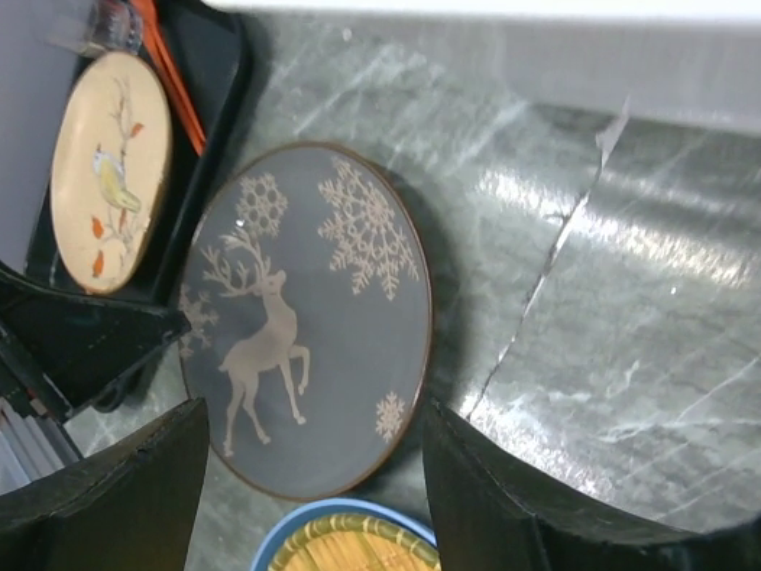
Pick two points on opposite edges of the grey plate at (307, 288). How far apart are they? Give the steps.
True span ≈ 20.8 cm
Opposite edges: (305, 145), (305, 499)
Span in the image = 499 - 145 = 354 px
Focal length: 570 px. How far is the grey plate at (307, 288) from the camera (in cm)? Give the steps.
Distance from the camera = focal length * true span / span in the image = 570 * 20.8 / 354 = 33.5 cm
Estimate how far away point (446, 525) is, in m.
0.12
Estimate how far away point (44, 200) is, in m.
0.57
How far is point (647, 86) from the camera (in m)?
0.18
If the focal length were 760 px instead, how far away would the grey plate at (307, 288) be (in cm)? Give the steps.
Distance from the camera = focal length * true span / span in the image = 760 * 20.8 / 354 = 44.7 cm
